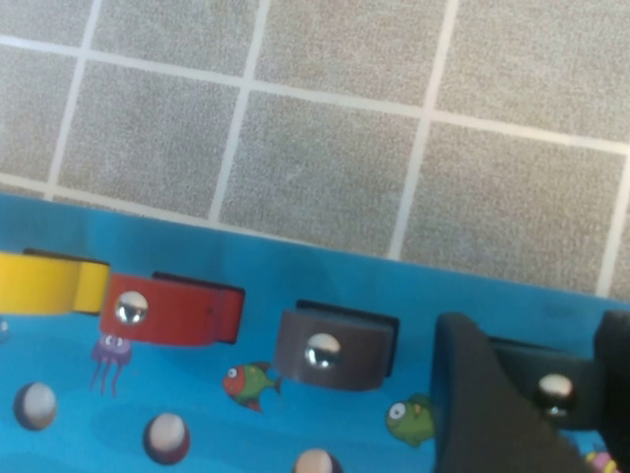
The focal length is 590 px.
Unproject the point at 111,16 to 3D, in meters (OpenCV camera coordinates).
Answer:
(-0.056, -0.065, 0.171)

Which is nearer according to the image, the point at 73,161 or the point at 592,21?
the point at 592,21

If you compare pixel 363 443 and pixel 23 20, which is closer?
pixel 363 443

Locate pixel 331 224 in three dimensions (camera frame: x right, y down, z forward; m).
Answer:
(0.006, -0.005, 0.154)

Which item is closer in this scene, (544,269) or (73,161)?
(544,269)

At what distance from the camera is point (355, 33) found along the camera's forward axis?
158mm

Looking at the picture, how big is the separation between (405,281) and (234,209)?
1.94 inches

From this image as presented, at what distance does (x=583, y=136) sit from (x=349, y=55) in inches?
2.42

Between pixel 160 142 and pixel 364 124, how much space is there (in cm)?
5.6

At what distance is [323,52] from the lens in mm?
159

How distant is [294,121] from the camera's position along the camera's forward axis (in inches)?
6.23

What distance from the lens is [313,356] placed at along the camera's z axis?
10.9 cm

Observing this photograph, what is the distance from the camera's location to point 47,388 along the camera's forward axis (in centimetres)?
15.7

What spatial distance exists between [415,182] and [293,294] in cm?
4.2

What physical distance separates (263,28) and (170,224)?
5.9 centimetres

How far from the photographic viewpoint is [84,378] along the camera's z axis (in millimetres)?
155

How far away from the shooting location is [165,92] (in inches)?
6.54

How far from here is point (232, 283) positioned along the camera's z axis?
0.490 feet

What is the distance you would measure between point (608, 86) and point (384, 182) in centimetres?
5.8

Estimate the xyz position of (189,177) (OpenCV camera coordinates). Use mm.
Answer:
(-32, -18, 162)

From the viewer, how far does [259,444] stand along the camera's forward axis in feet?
0.479
